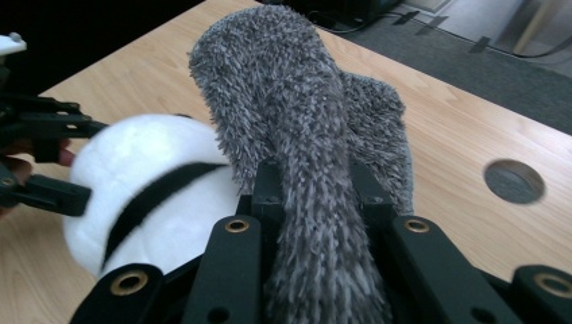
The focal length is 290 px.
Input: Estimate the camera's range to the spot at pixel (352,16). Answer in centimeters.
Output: The spot at pixel (352,16) sits about 144.1 centimeters away.
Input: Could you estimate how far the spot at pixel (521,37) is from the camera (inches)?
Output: Around 49.6 inches.
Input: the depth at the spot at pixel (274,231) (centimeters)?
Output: Maybe 7.7 centimeters.
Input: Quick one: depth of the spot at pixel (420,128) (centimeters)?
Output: About 31.9 centimeters from the camera.
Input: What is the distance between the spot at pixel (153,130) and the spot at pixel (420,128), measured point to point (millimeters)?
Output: Around 266 millimeters.
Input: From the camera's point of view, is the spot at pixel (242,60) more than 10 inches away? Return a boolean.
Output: False
